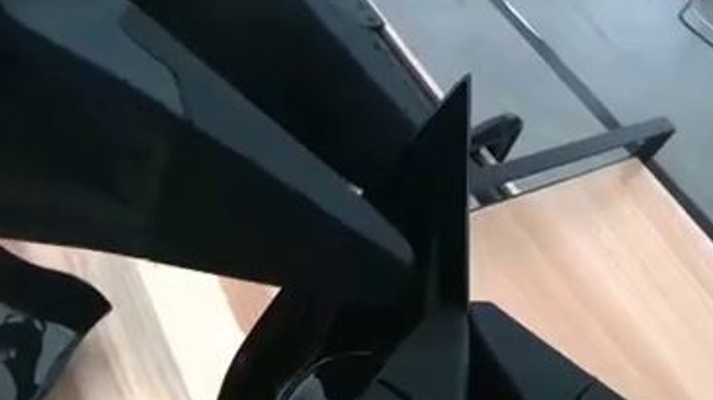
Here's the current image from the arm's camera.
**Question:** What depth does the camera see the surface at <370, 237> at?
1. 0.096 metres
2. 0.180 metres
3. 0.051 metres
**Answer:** 1

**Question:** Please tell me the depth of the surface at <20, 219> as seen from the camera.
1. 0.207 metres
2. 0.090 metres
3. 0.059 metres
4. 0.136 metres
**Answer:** 2

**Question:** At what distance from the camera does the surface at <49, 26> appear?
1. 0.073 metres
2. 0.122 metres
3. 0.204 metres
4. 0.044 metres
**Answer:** 1

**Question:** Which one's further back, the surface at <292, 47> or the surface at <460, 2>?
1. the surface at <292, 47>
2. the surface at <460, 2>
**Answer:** 2

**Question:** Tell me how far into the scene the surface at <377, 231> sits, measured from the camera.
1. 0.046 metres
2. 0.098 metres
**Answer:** 2

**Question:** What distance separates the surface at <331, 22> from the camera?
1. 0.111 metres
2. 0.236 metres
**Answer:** 1

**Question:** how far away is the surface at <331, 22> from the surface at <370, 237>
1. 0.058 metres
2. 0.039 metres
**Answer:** 2

